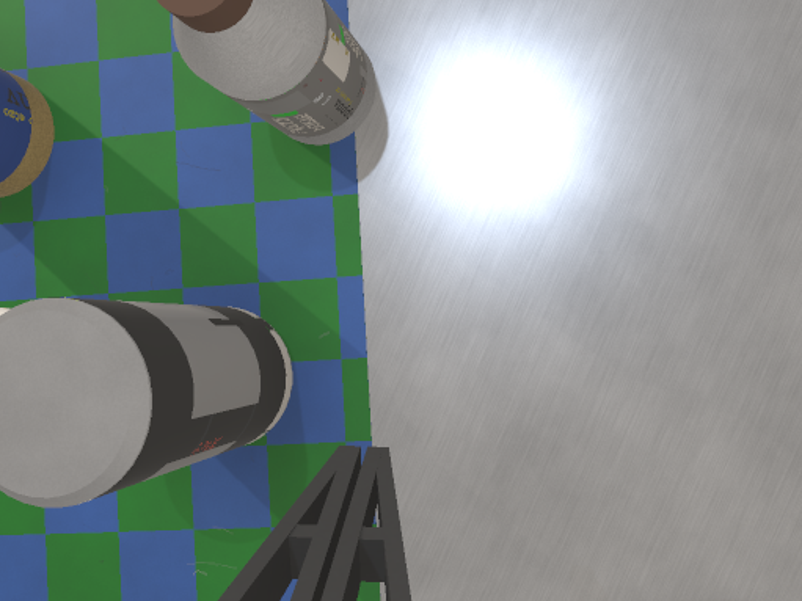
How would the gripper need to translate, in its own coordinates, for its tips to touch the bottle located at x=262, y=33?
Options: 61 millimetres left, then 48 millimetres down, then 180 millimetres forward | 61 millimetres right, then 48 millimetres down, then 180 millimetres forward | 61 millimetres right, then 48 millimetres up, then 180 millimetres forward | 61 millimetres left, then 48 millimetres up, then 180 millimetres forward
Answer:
61 millimetres left, then 48 millimetres up, then 180 millimetres forward
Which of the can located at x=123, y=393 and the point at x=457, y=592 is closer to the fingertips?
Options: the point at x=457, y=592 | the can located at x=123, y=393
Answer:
the can located at x=123, y=393
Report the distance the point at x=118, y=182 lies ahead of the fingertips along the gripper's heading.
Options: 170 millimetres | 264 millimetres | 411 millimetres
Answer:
264 millimetres
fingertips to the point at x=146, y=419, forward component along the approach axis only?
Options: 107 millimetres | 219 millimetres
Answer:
107 millimetres
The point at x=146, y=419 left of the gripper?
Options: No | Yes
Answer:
Yes
